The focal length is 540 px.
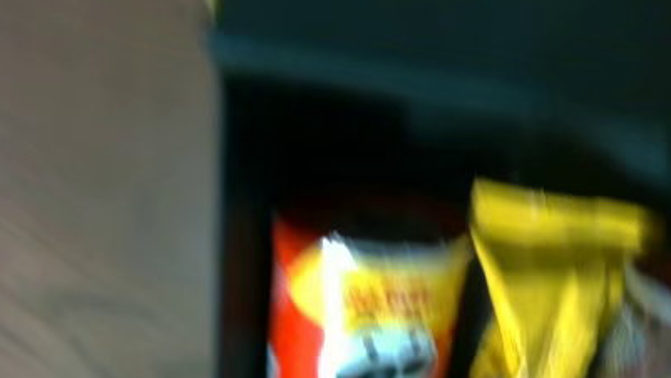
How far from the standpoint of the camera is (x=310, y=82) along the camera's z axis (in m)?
0.149

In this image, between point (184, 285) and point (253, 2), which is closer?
point (253, 2)

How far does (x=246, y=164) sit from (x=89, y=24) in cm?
15.7

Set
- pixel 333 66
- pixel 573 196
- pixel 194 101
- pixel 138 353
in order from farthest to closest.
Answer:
pixel 138 353, pixel 194 101, pixel 573 196, pixel 333 66

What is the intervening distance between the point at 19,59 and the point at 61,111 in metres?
0.034

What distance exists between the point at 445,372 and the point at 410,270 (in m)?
0.052

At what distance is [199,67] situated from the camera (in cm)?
25.6

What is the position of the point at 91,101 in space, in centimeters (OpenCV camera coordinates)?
(-11.9, -4.3, 29.0)

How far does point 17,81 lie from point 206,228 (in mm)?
130

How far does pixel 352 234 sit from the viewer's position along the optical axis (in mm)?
172

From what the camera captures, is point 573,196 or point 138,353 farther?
point 138,353

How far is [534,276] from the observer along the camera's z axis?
16.9 centimetres

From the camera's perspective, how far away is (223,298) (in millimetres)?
177

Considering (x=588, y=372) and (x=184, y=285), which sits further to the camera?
(x=184, y=285)

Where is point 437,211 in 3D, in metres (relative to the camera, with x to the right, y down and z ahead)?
(0.038, 0.008, 0.196)

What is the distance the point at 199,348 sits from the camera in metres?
0.297

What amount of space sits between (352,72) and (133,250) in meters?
0.204

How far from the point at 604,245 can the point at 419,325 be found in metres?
0.069

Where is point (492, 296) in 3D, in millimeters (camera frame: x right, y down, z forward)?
(52, 36, 173)

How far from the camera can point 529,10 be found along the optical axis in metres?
0.126

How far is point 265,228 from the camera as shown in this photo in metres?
0.186

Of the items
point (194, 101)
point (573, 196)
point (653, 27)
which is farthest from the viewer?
point (194, 101)

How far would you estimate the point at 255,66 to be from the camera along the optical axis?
6.04 inches
